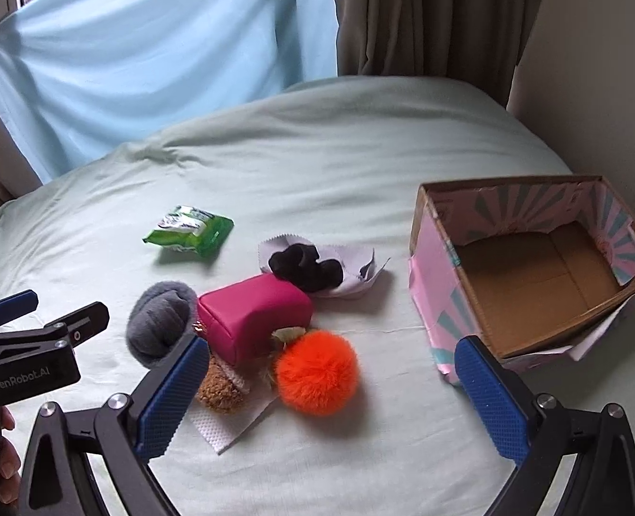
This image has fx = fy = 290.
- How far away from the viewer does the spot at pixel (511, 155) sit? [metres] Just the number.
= 0.430
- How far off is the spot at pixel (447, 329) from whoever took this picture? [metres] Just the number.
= 0.223
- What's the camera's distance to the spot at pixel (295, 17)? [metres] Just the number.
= 0.630
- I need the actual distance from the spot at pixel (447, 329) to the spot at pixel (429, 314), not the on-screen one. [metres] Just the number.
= 0.037
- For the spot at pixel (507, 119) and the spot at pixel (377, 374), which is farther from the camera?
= spot at pixel (507, 119)
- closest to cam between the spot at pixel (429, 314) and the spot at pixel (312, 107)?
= spot at pixel (429, 314)
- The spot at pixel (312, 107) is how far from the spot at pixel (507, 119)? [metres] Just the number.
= 0.432
